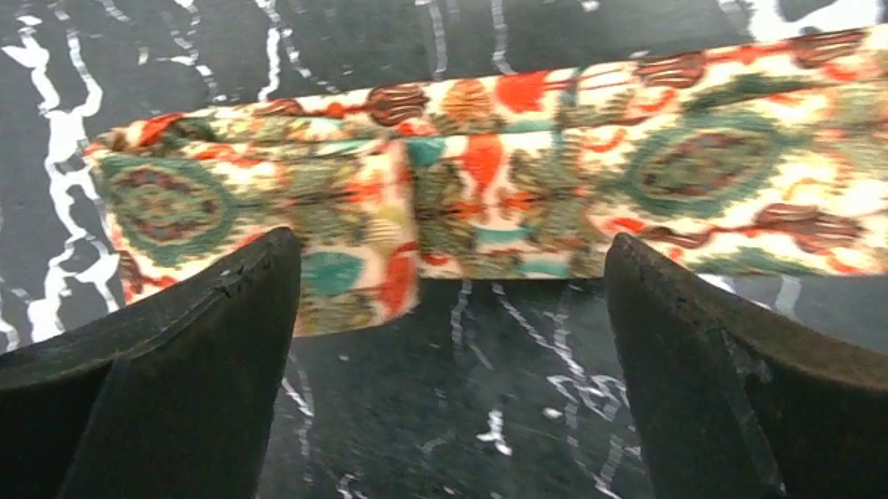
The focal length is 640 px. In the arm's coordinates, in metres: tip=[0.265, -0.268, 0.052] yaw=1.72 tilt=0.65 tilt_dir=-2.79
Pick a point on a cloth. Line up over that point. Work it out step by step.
Cloth: at (872, 150)
Where the gripper would land: (463, 217)
Error right in the picture ≈ 0.099 m
Error up in the picture ≈ 0.021 m
Picture right, in the arm's axes = (cos(yaw), sin(yaw)) = (cos(1.72), sin(1.72)) = (-0.149, 0.989)
Picture up, in the arm's axes = (-sin(yaw), cos(yaw)) = (-0.989, -0.149)
Move = error right × picture right + error up × picture up = 0.099 × (-0.149, 0.989) + 0.021 × (-0.989, -0.149) = (-0.036, 0.095) m
Goal = tip + move = (0.265, -0.268) + (-0.036, 0.095) = (0.229, -0.173) m
Distance to move = √((-0.036)² + 0.095²) = 0.102 m
Lined up to begin with (within 0.02 m)? 0.102 ≥ 0.02, so no
